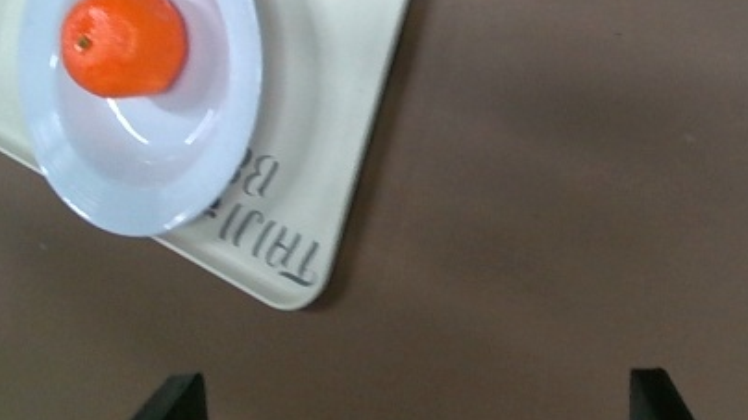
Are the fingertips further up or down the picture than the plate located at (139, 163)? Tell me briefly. In the picture, the fingertips appear further down.
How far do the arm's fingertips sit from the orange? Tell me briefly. Straight-line range from the fingertips to the orange: 37 cm.
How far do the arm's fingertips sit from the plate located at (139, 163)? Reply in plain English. Straight-line range from the fingertips to the plate located at (139, 163): 40 cm.
